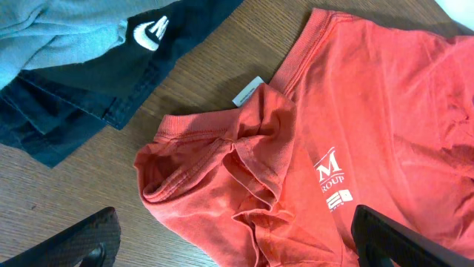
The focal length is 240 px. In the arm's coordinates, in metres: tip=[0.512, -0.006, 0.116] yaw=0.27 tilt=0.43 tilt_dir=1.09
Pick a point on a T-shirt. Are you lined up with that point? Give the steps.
T-shirt: at (346, 136)
Where the gripper would land: (198, 159)
Gap right in the picture ≈ 0.159 m
Gap up in the picture ≈ 0.009 m
Picture right, in the arm's axes = (cos(yaw), sin(yaw)) = (cos(0.27), sin(0.27)) = (0.964, 0.267)
Picture up, in the arm's axes = (-sin(yaw), cos(yaw)) = (-0.267, 0.964)
Move = gap right × picture right + gap up × picture up = 0.159 × (0.964, 0.267) + 0.009 × (-0.267, 0.964) = (0.151, 0.051) m
Goal = tip + move = (0.512, -0.006) + (0.151, 0.051) = (0.663, 0.045) m
Length of the move = √(0.151² + 0.051²) = 0.159 m
Lined up (within 0.02 m)? 0.159 ≥ 0.02, so no
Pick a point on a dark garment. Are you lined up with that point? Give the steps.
Dark garment: at (55, 114)
Where the gripper would land: (198, 159)
Gap right in the picture ≈ -0.093 m
Gap up in the picture ≈ 0.036 m
Picture right, in the arm's axes = (cos(yaw), sin(yaw)) = (cos(0.27), sin(0.27)) = (0.964, 0.267)
Picture up, in the arm's axes = (-sin(yaw), cos(yaw)) = (-0.267, 0.964)
Move = gap right × picture right + gap up × picture up = -0.093 × (0.964, 0.267) + 0.036 × (-0.267, 0.964) = (-0.099, 0.010) m
Goal = tip + move = (0.512, -0.006) + (-0.099, 0.010) = (0.413, 0.004) m
Length of the move = √((-0.099)² + 0.010²) = 0.100 m
Lined up (within 0.02 m)? 0.100 ≥ 0.02, so no
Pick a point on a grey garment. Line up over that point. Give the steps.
Grey garment: at (58, 33)
Where the gripper would land: (198, 159)
Gap right in the picture ≈ -0.072 m
Gap up in the picture ≈ 0.078 m
Picture right, in the arm's axes = (cos(yaw), sin(yaw)) = (cos(0.27), sin(0.27)) = (0.964, 0.267)
Picture up, in the arm's axes = (-sin(yaw), cos(yaw)) = (-0.267, 0.964)
Move = gap right × picture right + gap up × picture up = -0.072 × (0.964, 0.267) + 0.078 × (-0.267, 0.964) = (-0.090, 0.056) m
Goal = tip + move = (0.512, -0.006) + (-0.090, 0.056) = (0.422, 0.050) m
Length of the move = √((-0.090)² + 0.056²) = 0.106 m
Lined up to begin with (within 0.02 m)? 0.106 ≥ 0.02, so no
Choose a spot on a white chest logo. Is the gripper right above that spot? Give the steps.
White chest logo: at (145, 41)
Where the gripper would land: (198, 159)
Gap right in the picture ≈ -0.035 m
Gap up in the picture ≈ 0.081 m
Picture right, in the arm's axes = (cos(yaw), sin(yaw)) = (cos(0.27), sin(0.27)) = (0.964, 0.267)
Picture up, in the arm's axes = (-sin(yaw), cos(yaw)) = (-0.267, 0.964)
Move = gap right × picture right + gap up × picture up = -0.035 × (0.964, 0.267) + 0.081 × (-0.267, 0.964) = (-0.055, 0.069) m
Goal = tip + move = (0.512, -0.006) + (-0.055, 0.069) = (0.457, 0.063) m
Length of the move = √((-0.055)² + 0.069²) = 0.088 m
Lined up (within 0.02 m)? 0.088 ≥ 0.02, so no
